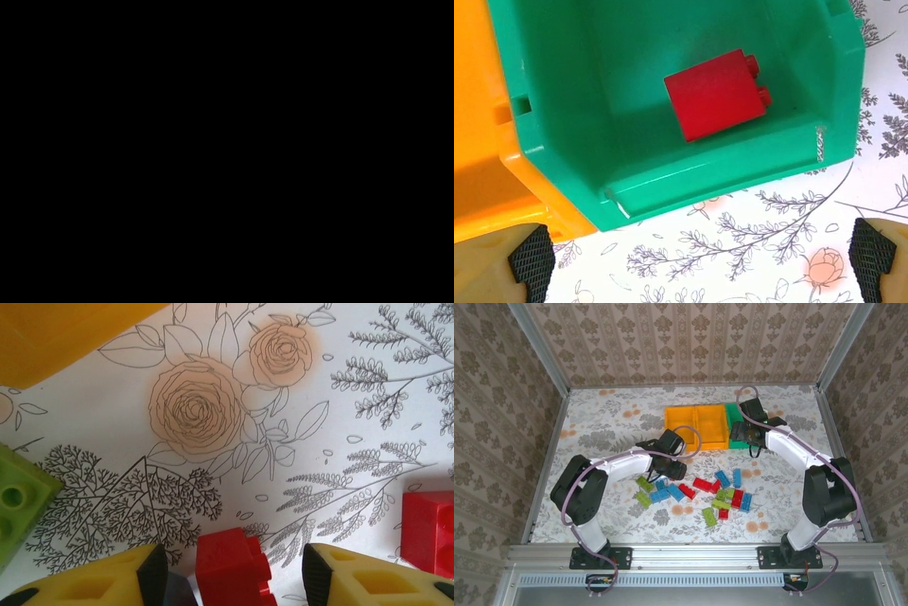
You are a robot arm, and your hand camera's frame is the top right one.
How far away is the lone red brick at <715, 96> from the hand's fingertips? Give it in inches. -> Approx. 3.2 inches
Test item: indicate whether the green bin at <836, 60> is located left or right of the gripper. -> Right
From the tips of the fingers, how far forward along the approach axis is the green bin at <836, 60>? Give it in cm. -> Approx. 4.7 centimeters
